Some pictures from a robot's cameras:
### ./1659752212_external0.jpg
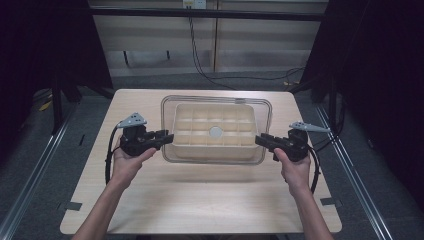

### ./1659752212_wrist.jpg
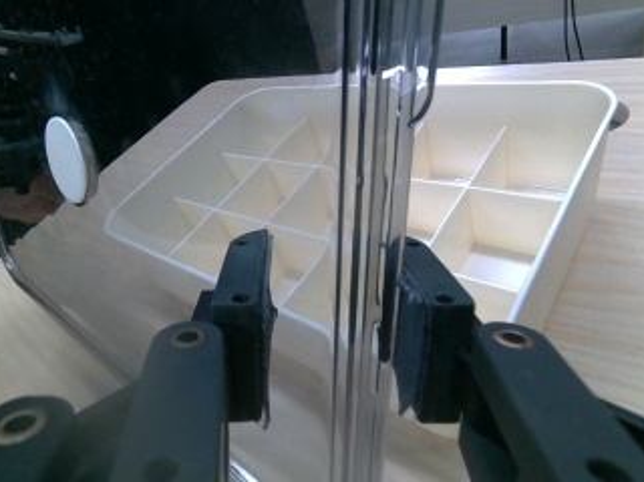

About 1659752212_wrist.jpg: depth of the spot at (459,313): 8 centimeters
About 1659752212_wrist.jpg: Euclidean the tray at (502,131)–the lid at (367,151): 25 centimeters
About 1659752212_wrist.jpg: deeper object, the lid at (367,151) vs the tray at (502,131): The tray
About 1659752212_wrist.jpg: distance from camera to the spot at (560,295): 25 centimeters
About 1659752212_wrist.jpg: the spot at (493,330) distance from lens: 7 centimeters
